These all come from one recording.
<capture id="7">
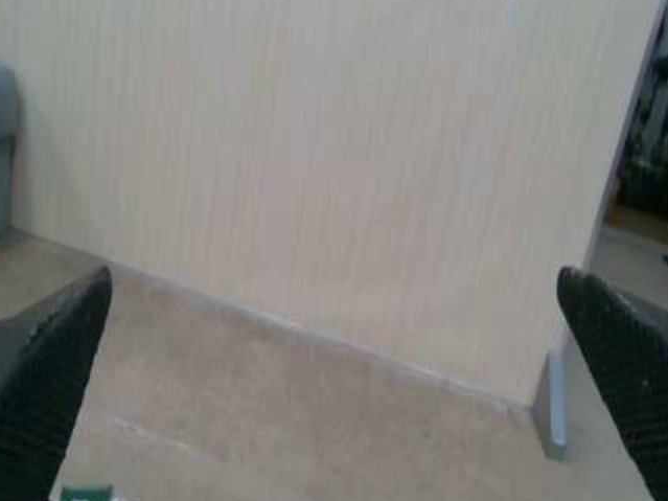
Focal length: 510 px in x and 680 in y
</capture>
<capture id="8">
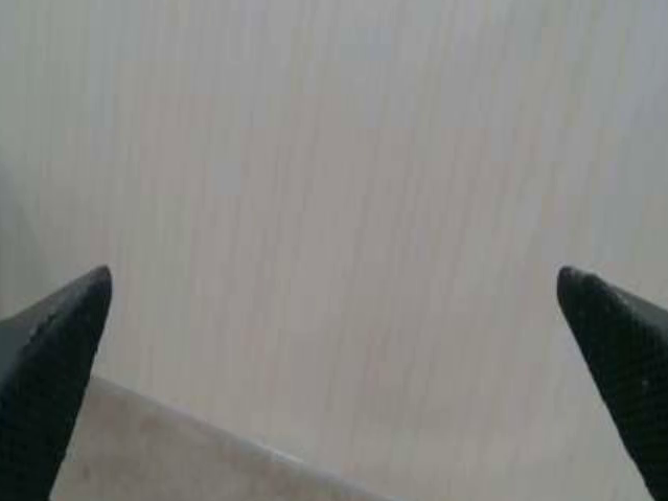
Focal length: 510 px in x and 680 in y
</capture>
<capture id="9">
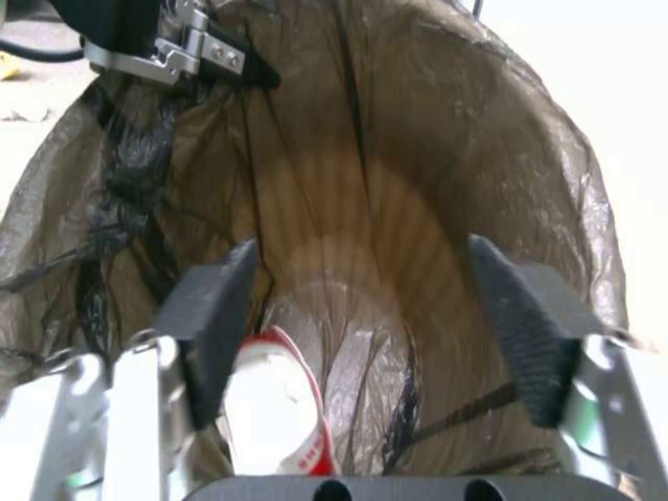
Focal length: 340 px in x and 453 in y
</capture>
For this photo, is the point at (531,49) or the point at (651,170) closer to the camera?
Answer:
point at (651,170)
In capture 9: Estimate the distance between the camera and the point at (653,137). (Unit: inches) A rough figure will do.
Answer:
24
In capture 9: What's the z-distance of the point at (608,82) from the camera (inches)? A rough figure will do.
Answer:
26
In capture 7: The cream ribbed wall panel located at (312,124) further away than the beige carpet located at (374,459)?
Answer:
Yes.
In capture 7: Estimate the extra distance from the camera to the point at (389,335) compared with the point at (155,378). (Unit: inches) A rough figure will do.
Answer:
11
